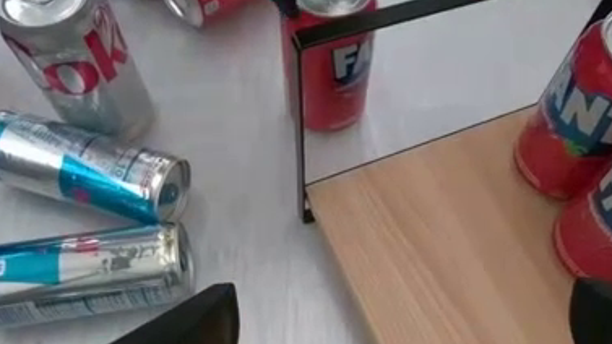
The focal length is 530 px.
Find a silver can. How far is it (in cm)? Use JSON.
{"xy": [59, 25], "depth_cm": 30.5}
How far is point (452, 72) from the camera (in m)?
0.47
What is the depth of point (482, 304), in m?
0.33
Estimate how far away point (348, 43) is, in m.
0.34
